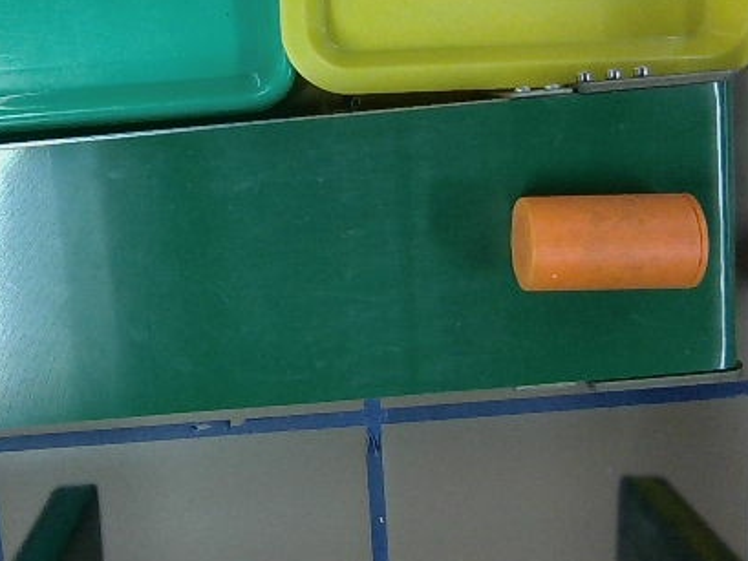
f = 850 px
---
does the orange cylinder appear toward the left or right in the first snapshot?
Right.
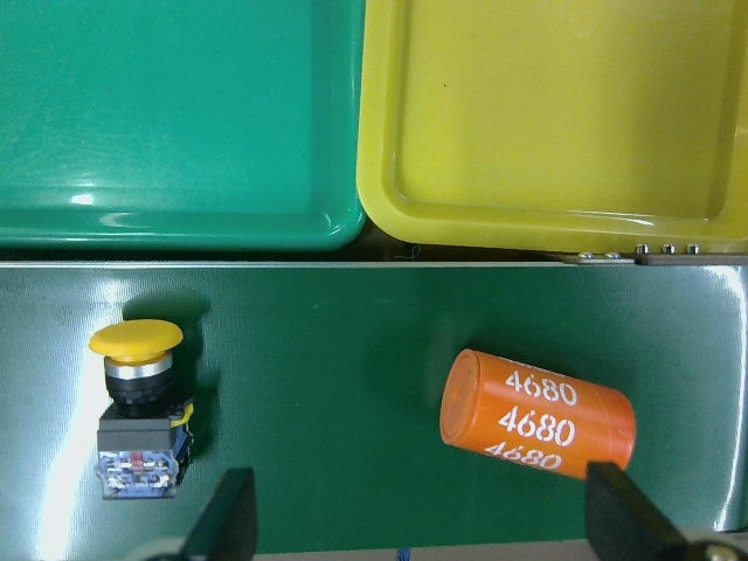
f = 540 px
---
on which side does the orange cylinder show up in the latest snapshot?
Right.
